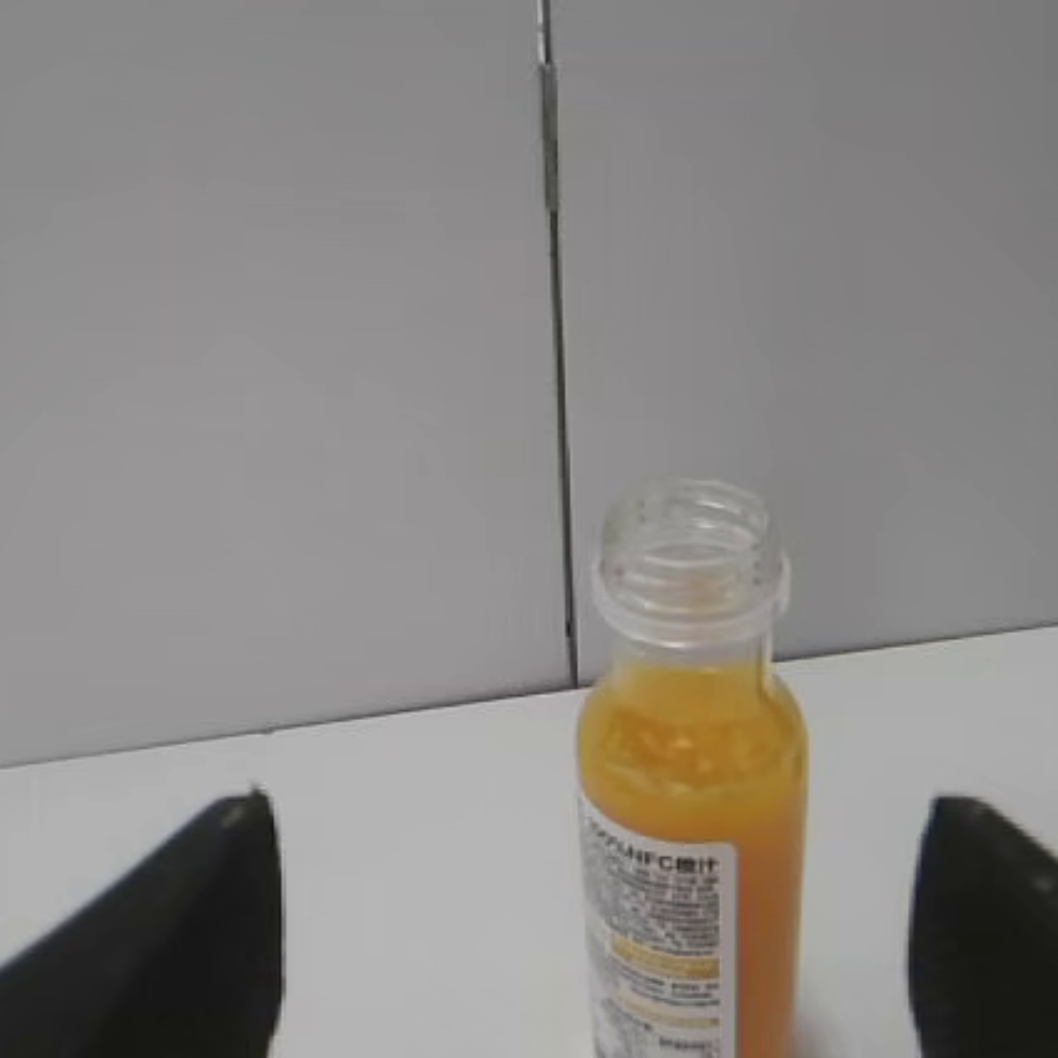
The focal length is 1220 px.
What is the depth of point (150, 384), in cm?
40.5
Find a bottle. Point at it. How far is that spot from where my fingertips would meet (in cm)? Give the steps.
Where the fingertips would meet: at (588, 879), depth ~ 12.0 cm
Bottle: at (690, 735), depth ~ 25.1 cm
Ahead = object depth - fingertip depth = 25.1 - 12.0 = 13.1 cm
Right of the fingertips ~ 2.4 cm
Down from the fingertips ~ 0.5 cm
Distance = sqrt(ahead**2 + right**2 + down**2) = sqrt(13.1**2 + 2.4**2 + 0.5**2) = 13.3 cm
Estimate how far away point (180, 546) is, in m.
0.435
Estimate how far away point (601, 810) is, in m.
0.264
